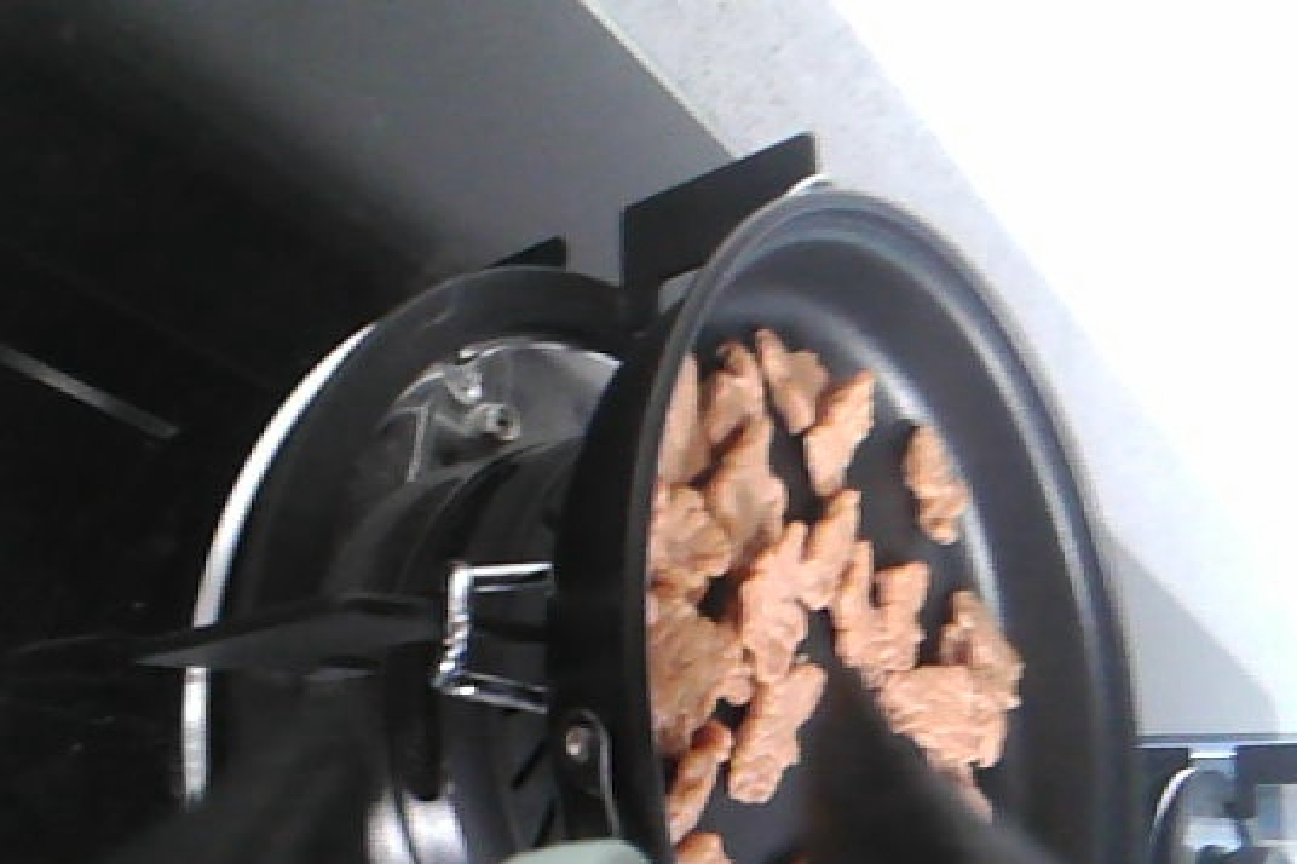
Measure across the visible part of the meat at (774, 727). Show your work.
Actual span ≈ 2.5 cm
Edge pixels: (749, 801), (795, 666)
Apparent span = √((795 − 749)² + (801 − 666)²) = 143 px
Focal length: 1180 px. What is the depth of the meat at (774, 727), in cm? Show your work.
Distance = focal length × actual span / apparent span = 1180 × 2.5 / 143 = 20.6 cm
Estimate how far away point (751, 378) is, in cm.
20.7
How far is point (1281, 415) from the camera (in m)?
0.611
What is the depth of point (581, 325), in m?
0.252
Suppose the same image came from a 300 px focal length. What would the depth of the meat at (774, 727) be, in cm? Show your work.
Distance = focal length × actual span / apparent span = 300 × 2.5 / 143 = 5.2 cm
